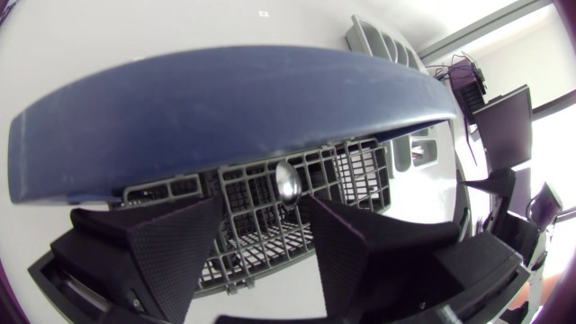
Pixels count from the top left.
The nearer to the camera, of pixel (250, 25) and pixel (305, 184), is pixel (305, 184).
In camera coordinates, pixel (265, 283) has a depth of 0.220 m.
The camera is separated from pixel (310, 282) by 0.247 m.
